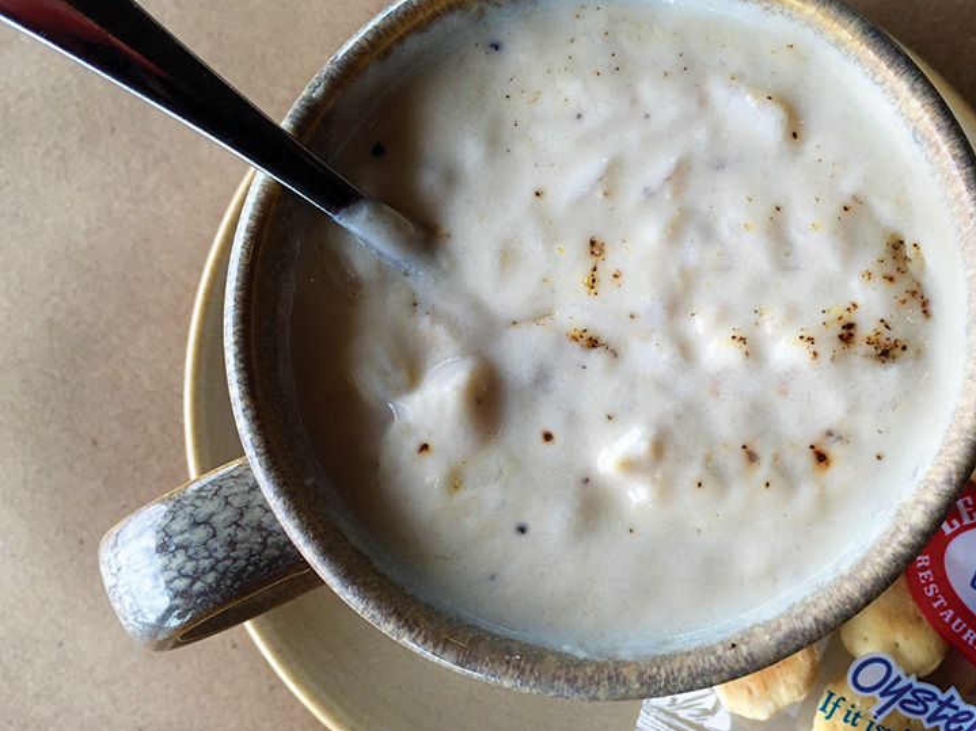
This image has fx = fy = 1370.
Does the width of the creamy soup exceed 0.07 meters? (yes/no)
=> yes
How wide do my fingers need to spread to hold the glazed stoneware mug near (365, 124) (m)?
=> 0.106
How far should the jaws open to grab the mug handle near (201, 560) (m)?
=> 0.020
